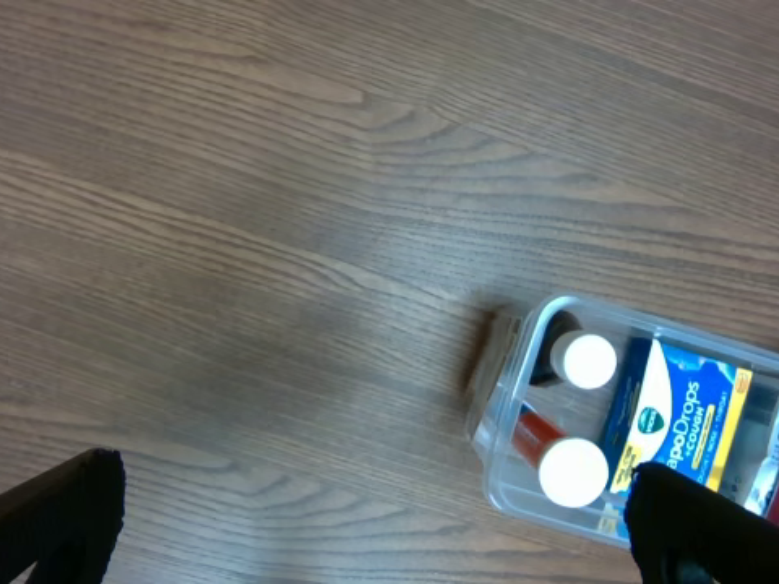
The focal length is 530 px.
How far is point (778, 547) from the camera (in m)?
0.063
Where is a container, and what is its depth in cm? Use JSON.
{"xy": [575, 407], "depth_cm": 40.1}
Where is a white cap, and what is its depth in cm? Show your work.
Location: (572, 469)
Endpoints: (539, 472), (607, 472)
Size in pixels = 607 − 539 = 68 px
Real size ≈ 3.4 cm
Depth = focal length × real size / size in pixels = 530 × 3.4 / 68 = 26.5 cm
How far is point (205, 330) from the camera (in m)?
0.376
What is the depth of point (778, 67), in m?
0.406
